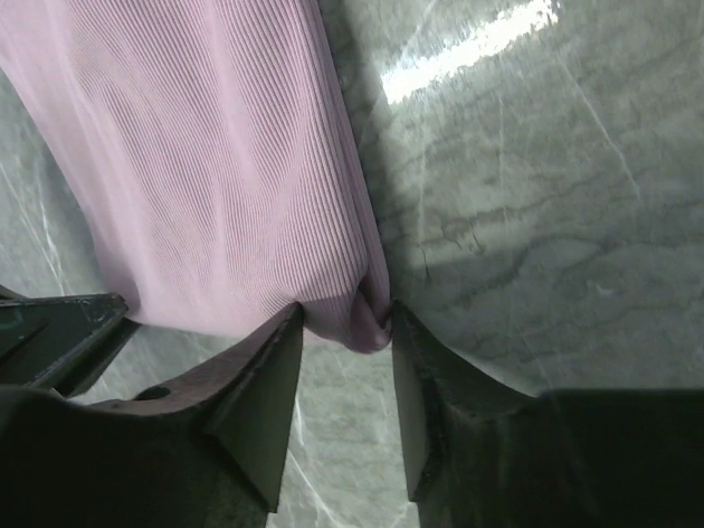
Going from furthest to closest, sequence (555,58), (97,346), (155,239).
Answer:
(97,346) > (155,239) > (555,58)

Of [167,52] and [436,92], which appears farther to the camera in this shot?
[167,52]

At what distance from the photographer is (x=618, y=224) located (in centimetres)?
9.8

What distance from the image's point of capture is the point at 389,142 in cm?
12.5

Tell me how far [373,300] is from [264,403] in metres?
0.06

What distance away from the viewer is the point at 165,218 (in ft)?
0.61

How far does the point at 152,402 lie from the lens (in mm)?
70

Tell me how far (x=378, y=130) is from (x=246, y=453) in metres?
0.09

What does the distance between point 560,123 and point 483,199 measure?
26mm

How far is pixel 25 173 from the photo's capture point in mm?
316

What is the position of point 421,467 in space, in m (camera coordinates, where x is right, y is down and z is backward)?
(0.012, 0.036, -0.077)

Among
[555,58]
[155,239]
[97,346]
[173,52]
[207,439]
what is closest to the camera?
[207,439]

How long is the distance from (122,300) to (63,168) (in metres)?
0.08

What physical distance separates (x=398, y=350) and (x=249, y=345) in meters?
0.04

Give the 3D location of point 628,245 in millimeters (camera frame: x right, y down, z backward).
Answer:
(63, -4, -98)

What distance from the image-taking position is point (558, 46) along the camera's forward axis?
0.09m

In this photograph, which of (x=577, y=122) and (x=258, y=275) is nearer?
(x=577, y=122)

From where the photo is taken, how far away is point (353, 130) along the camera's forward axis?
0.428ft

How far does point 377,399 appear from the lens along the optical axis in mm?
179

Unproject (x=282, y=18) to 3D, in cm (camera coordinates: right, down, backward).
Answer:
(-1.9, -6.5, -11.6)

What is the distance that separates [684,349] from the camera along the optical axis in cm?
10.0

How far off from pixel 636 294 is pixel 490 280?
0.118ft

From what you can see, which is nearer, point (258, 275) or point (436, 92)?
point (436, 92)
